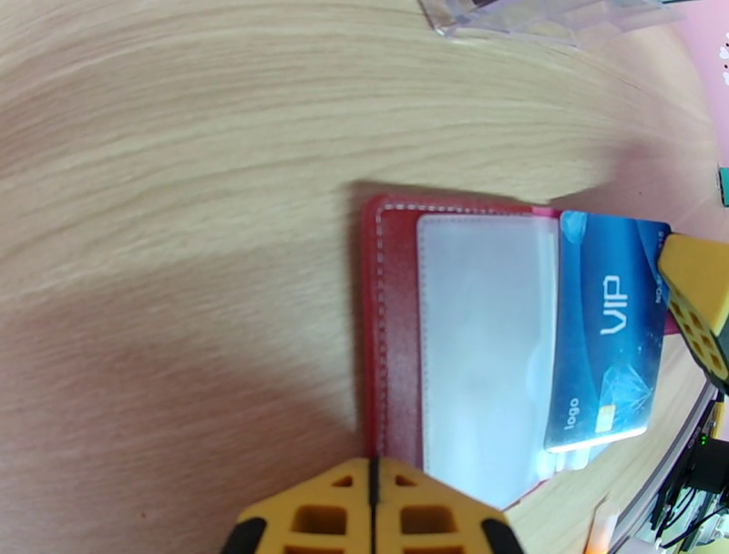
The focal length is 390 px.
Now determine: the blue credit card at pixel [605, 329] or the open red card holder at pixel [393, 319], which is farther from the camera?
blue credit card
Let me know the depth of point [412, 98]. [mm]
94
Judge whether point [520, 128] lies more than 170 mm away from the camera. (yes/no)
No
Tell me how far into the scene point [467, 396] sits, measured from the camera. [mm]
100
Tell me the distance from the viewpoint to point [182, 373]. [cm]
7.3
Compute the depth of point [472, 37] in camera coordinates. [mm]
104
